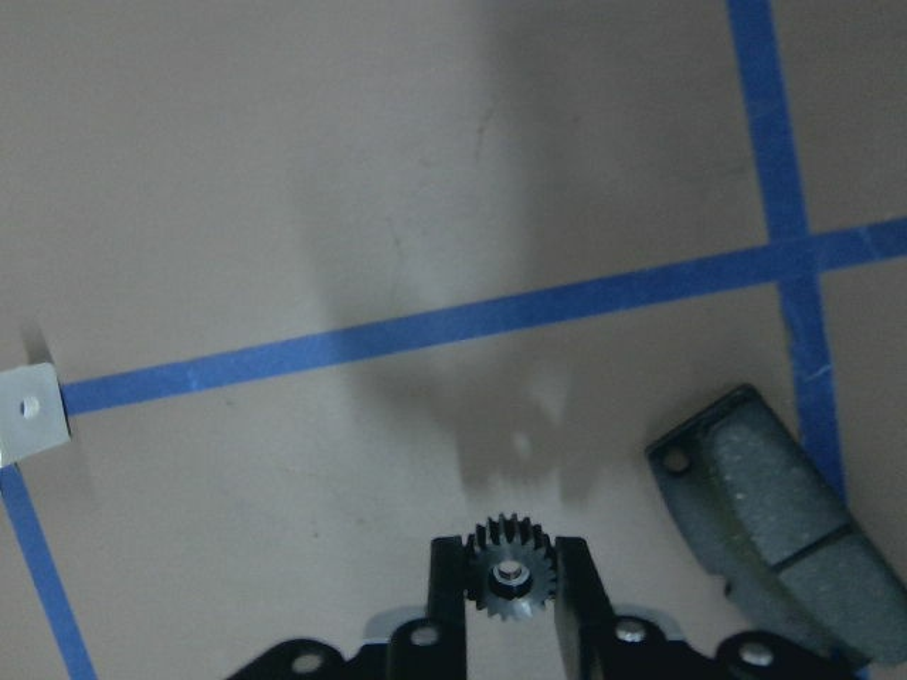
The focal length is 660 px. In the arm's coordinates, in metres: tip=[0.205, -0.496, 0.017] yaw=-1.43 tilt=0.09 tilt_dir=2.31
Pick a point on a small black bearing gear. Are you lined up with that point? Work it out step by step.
Small black bearing gear: pixel (510, 578)
Where the gripper would land: (508, 578)
Error right in the image: about 0.001 m
Error up in the image: about 0.007 m
Image right, in the arm's axes = (cos(yaw), sin(yaw)) = (cos(-1.43), sin(-1.43)) = (0.140, -0.990)
Image up, in the arm's axes = (-sin(yaw), cos(yaw)) = (0.990, 0.140)
Move = error right * image right + error up * image up = 0.001 * (0.140, -0.990) + 0.007 * (0.990, 0.140) = (0.007, 0.000) m
Goal = tip + move = (0.205, -0.496) + (0.007, 0.000) = (0.212, -0.496) m
Distance to move = sqrt(0.007^2 + 0.000^2) = 0.007 m
Lined up (within 0.02 m)? 0.007 < 0.02, so yes
